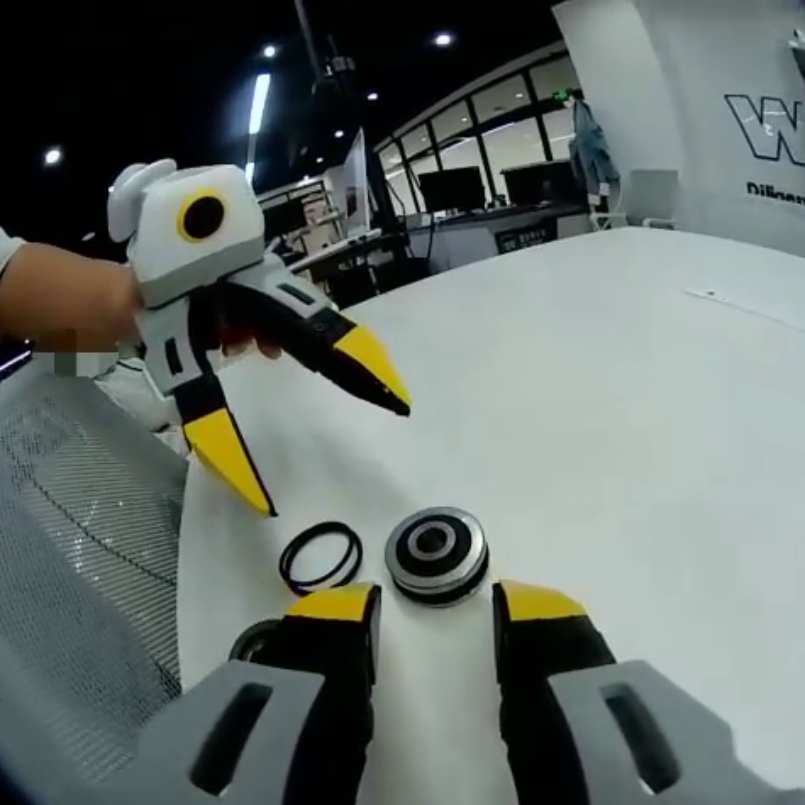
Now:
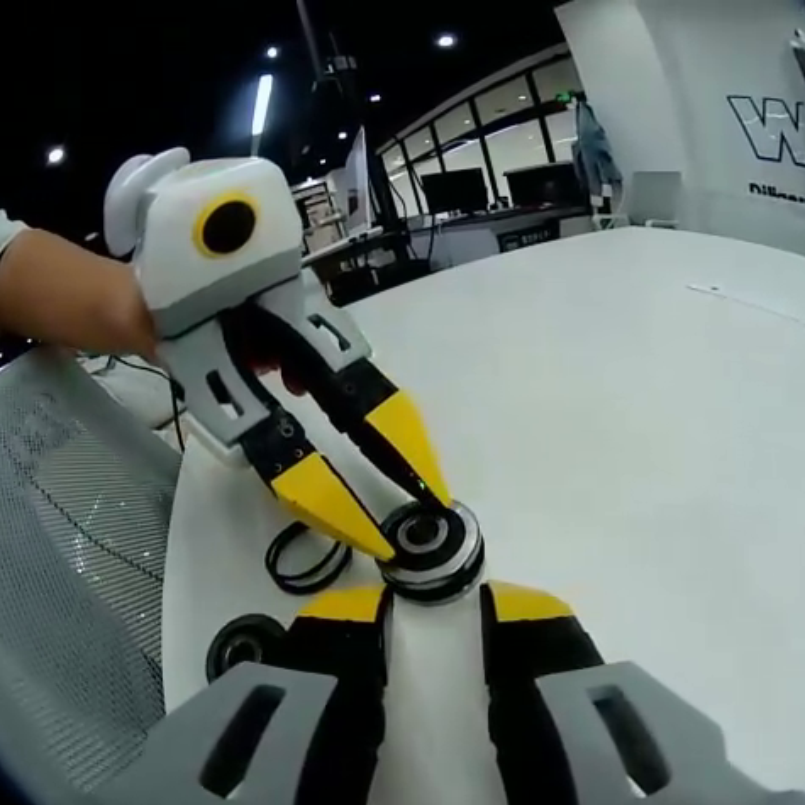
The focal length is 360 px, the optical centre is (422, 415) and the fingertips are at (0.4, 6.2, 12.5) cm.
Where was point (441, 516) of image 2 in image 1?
[449, 524]
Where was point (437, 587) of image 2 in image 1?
[444, 592]
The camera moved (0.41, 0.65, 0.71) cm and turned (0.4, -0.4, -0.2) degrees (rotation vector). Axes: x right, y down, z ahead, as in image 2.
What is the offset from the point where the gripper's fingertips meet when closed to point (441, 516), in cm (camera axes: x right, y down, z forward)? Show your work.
In image 1: (449, 524)
Lens distortion: too large to triangulate
Depth: about 13.3 cm
Right of the camera = (x - centre x) * depth / focal length = (441 - 422) * 13.3 / 360 = 0.7 cm
Down from the camera = (y - centre y) * depth / focal length = (516 - 415) * 13.3 / 360 = 3.7 cm
Offset = (right, down, depth) - fingertips = (0.7, 3.7, 13.3) - (0.4, 6.2, 12.5) = (0.3, -2.5, 0.8) cm
If I closed now, would that point be between the fingertips? no
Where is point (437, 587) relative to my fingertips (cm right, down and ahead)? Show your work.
In image 1: (444, 592)
Lens distortion: too large to triangulate
Depth: about 11.7 cm
Right of the camera: about 0.6 cm
Down from the camera: about 6.1 cm
Offset = (right, down, depth) - fingertips = (0.6, 6.1, 11.7) - (0.4, 6.2, 12.5) = (0.2, -0.1, -0.8) cm
If I closed now, would that point be between the fingertips? yes
